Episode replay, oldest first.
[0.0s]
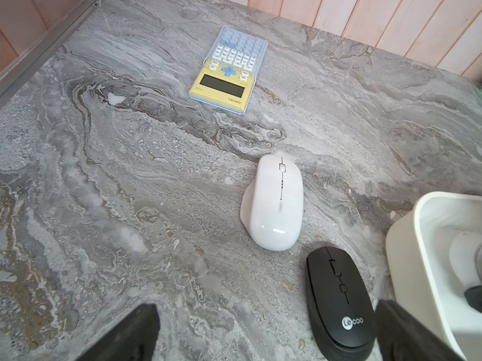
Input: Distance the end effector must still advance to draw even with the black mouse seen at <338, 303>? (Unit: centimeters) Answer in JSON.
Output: {"value_cm": 7.6}
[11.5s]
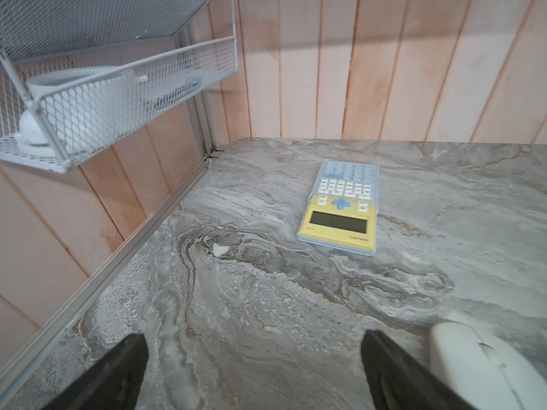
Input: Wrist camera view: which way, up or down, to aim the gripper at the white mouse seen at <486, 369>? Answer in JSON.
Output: {"value": "down"}
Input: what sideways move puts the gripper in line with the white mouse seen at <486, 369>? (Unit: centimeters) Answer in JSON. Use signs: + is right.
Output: {"right_cm": 13.8}
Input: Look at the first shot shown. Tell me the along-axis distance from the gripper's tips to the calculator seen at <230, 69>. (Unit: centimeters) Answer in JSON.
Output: {"value_cm": 31.0}
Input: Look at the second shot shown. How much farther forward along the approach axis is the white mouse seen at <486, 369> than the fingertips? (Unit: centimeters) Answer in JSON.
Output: {"value_cm": 1.9}
